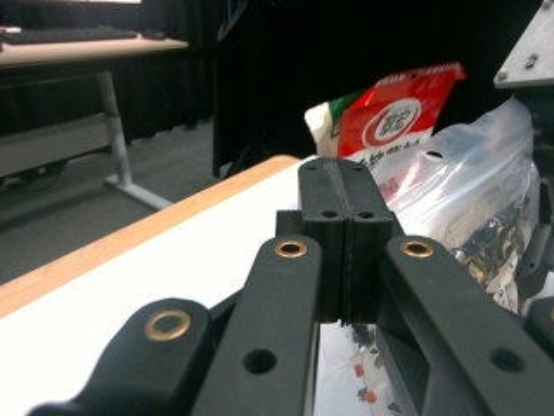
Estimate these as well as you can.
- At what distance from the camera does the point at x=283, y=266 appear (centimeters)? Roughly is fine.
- 7 cm
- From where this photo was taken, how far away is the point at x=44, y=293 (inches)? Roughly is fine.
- 16 in
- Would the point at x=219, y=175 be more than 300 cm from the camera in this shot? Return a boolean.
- False
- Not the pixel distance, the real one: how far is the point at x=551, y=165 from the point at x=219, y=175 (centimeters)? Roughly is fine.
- 161 cm
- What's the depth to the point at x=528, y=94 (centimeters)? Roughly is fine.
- 23 cm
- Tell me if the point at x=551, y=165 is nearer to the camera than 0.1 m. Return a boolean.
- False
